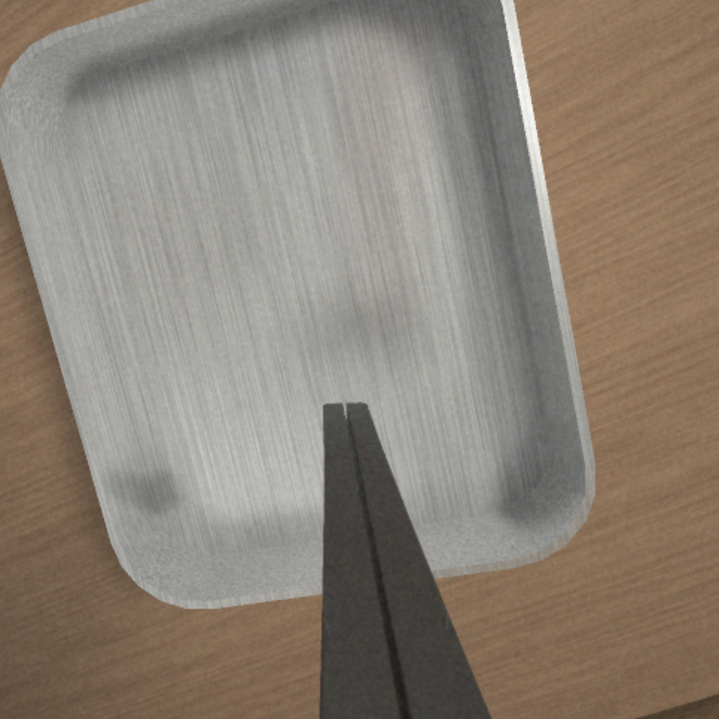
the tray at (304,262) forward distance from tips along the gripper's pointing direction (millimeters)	110
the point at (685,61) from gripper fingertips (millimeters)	209
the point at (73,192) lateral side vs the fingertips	left
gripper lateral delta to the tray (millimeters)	left: 7
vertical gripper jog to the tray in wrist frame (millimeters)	up: 8
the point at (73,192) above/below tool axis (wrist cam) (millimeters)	up: 37
